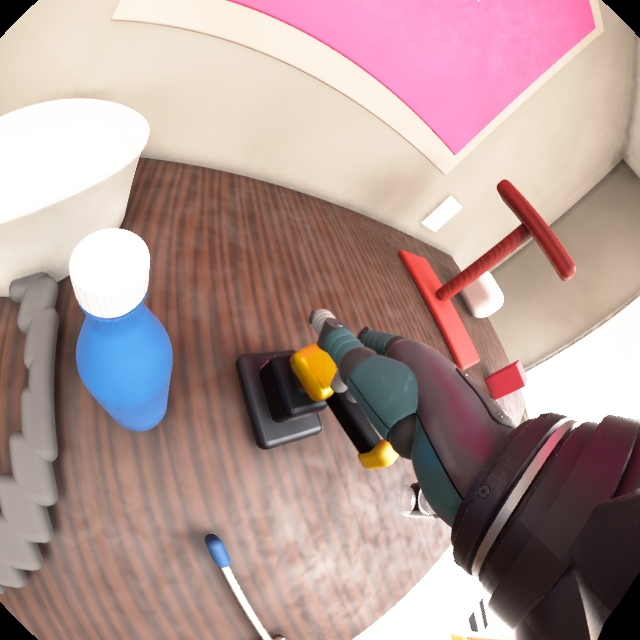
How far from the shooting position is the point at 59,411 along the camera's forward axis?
0.155m

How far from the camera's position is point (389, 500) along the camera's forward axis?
12.63 inches

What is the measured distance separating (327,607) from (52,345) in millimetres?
444

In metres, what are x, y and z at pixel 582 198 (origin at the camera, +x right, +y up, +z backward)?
(2.055, 0.951, -1.081)

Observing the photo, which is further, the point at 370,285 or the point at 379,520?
the point at 370,285

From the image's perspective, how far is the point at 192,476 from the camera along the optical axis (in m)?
0.212

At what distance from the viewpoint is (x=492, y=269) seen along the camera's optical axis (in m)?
1.791

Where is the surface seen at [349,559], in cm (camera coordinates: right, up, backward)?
(3.9, -32.0, -23.6)

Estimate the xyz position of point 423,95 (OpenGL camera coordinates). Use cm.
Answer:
(26.6, 57.6, -44.2)

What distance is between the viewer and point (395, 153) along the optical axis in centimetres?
62.3

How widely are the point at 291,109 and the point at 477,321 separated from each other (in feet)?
3.502

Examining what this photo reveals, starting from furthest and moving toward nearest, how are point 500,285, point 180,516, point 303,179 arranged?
1. point 500,285
2. point 303,179
3. point 180,516

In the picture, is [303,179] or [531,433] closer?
[531,433]

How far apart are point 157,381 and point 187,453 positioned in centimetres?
14.8

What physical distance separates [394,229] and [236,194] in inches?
25.80

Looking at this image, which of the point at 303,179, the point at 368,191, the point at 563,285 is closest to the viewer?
the point at 303,179

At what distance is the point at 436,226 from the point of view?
3.314 ft

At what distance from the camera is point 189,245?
0.362m

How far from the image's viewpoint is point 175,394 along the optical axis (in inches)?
9.81

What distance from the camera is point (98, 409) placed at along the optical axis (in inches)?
7.34

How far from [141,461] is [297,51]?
2.280 feet

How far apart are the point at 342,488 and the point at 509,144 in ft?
3.893

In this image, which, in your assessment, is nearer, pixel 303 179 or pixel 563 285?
pixel 303 179
